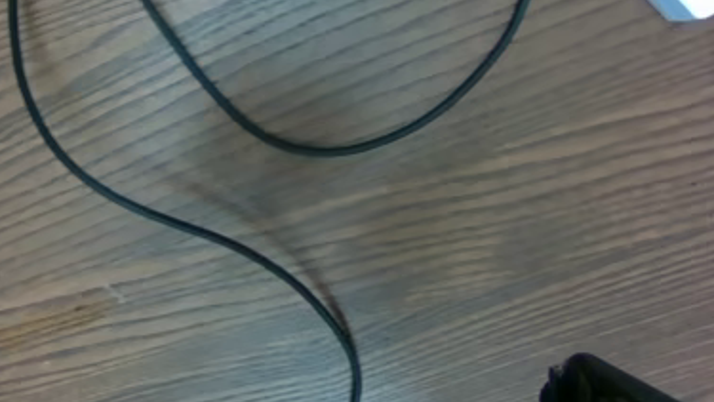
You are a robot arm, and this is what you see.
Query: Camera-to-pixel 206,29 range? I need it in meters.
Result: 0.303
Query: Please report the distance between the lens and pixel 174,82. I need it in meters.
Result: 0.307
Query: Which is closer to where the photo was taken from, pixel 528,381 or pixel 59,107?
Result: pixel 59,107
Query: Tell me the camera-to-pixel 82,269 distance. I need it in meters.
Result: 0.321
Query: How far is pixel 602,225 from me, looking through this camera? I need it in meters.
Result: 0.350
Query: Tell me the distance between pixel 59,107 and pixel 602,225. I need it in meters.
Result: 0.292
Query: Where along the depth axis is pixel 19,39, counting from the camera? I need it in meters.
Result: 0.292
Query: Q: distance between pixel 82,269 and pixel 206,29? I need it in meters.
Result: 0.146
